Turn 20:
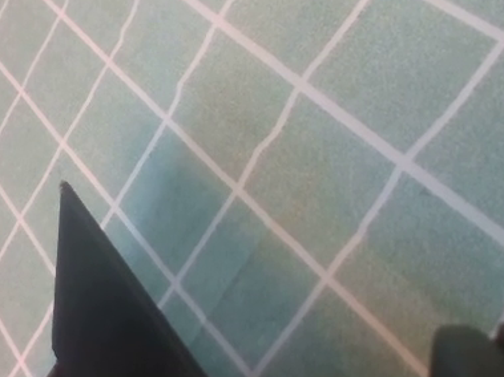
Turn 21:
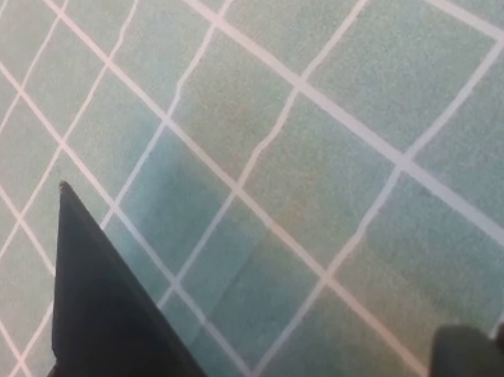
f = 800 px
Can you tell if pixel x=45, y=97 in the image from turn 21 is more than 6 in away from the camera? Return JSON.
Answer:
{"estimate": true}
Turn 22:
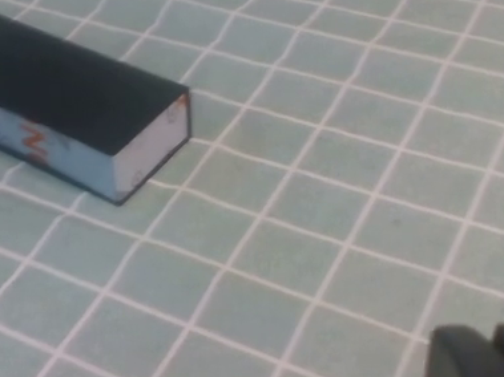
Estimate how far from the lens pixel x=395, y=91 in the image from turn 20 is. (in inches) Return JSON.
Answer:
{"estimate_in": 9.8}
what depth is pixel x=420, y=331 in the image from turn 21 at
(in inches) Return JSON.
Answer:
{"estimate_in": 8.8}
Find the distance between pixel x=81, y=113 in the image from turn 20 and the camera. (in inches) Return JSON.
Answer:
{"estimate_in": 13.6}
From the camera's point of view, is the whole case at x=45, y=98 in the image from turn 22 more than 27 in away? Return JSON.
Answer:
{"estimate": false}
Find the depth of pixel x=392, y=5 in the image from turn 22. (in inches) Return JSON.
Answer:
{"estimate_in": 23.8}
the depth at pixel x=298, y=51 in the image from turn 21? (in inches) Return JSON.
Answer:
{"estimate_in": 10.8}
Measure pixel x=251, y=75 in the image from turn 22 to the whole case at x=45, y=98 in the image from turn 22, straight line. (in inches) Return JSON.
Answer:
{"estimate_in": 5.7}
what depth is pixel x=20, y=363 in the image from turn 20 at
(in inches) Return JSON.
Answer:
{"estimate_in": 13.1}
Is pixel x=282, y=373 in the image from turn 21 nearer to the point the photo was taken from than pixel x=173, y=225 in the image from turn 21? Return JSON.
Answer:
{"estimate": true}
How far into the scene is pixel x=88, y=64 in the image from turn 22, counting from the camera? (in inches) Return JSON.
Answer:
{"estimate_in": 19.4}
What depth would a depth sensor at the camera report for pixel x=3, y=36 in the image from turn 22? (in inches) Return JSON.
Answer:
{"estimate_in": 20.3}
